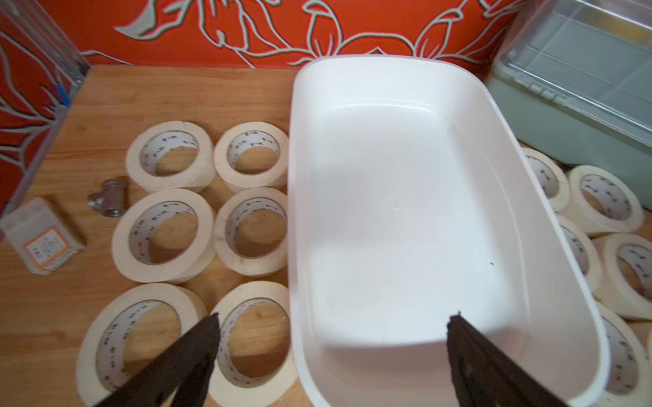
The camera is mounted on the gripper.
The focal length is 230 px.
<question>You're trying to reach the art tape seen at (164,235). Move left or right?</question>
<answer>left</answer>
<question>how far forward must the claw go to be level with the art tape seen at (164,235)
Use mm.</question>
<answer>~203 millimeters</answer>
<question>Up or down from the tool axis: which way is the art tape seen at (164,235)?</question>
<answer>down</answer>
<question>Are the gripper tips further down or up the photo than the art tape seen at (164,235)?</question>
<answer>down</answer>
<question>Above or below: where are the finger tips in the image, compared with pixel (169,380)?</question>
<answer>above</answer>
